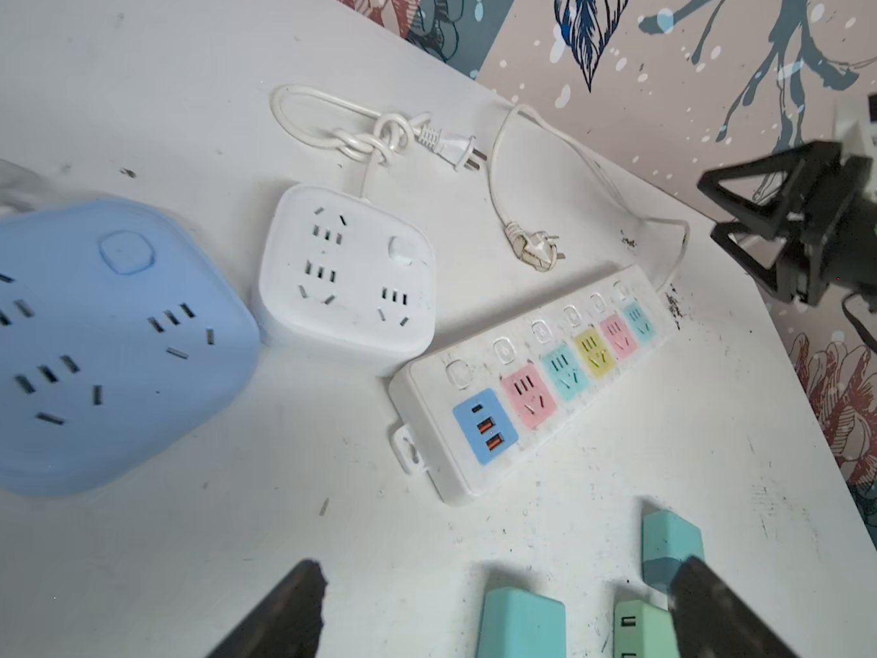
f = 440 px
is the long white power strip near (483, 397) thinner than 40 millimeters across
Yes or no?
no

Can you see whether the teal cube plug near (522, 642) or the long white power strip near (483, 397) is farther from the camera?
long white power strip

